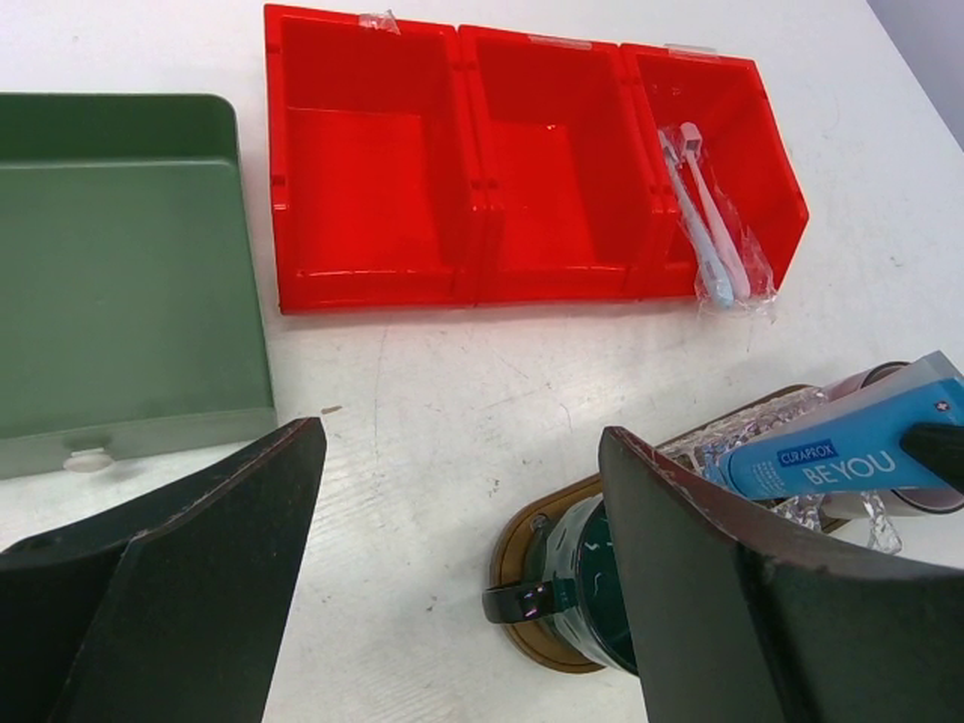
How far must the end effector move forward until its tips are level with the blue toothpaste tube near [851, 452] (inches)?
The blue toothpaste tube near [851, 452] is 2.1 inches ahead.

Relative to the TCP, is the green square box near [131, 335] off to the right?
no

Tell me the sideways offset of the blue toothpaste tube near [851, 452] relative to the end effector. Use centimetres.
16.4 centimetres right or so.

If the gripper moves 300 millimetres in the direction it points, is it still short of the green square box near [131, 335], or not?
no

